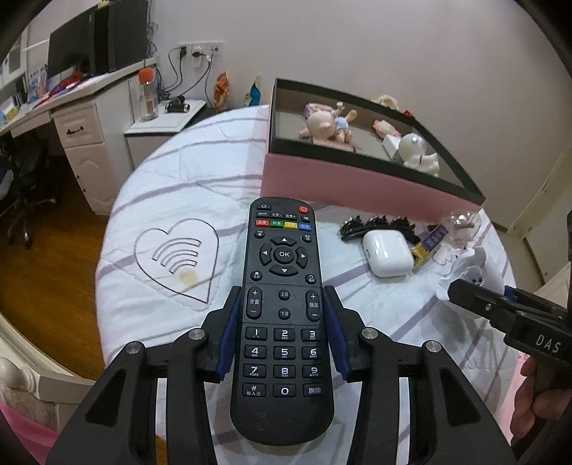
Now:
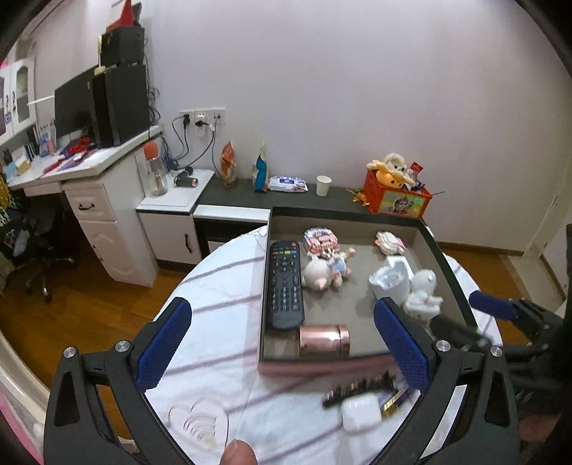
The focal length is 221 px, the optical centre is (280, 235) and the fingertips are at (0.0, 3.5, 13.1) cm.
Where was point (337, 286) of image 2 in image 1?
[340, 140]
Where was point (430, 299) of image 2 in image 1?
[424, 157]
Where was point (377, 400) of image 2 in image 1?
[404, 239]
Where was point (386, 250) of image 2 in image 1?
[384, 131]
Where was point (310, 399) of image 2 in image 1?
[326, 227]
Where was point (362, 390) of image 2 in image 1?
[384, 226]
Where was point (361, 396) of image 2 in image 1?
[385, 231]
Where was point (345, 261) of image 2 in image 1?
[347, 122]
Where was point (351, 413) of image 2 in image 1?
[378, 245]
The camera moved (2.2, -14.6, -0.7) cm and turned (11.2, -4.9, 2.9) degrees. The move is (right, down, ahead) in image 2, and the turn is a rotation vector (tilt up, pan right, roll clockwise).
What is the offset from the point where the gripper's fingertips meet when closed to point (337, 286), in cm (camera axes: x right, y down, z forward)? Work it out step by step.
Same point in image 1: (340, 140)
Lens distortion: too large to triangulate
Depth ~ 28.9 cm
Right of the camera ~ 7.8 cm
Down from the camera ~ 7.0 cm
Offset = (right, down, depth) - fingertips = (7.8, 7.0, 28.9) - (0.0, 3.5, 13.1) = (7.8, 3.5, 15.8) cm
If I closed now, would that point be between the fingertips? no
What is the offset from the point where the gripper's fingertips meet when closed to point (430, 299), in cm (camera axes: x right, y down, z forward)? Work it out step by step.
Same point in image 1: (424, 157)
Lens distortion: too large to triangulate
Depth ~ 22.5 cm
Right of the camera ~ 19.2 cm
Down from the camera ~ 8.1 cm
Offset = (right, down, depth) - fingertips = (19.2, 8.1, 22.5) - (0.0, 3.5, 13.1) = (19.2, 4.6, 9.4) cm
If I closed now, would that point be between the fingertips? no
